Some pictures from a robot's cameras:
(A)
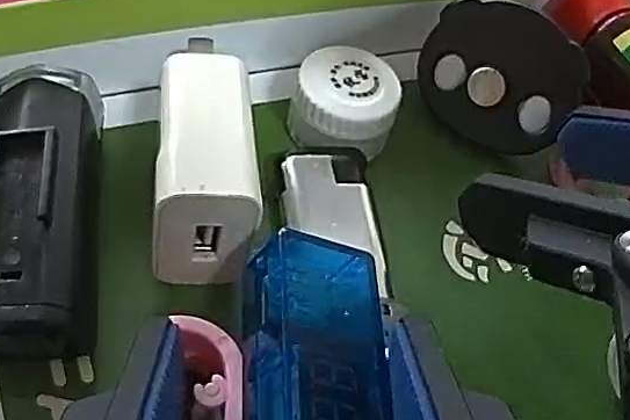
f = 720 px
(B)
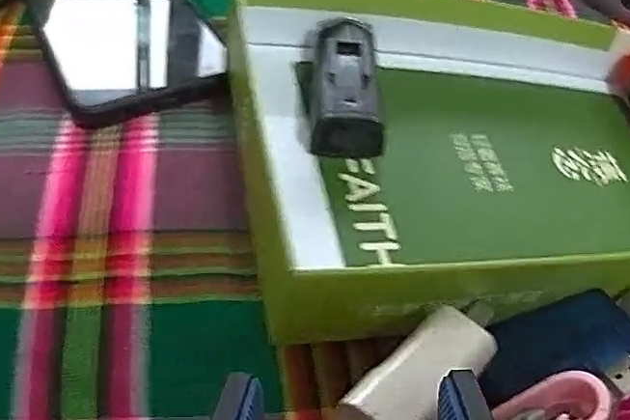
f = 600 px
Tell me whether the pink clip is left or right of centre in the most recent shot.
right

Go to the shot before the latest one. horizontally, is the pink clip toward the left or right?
left

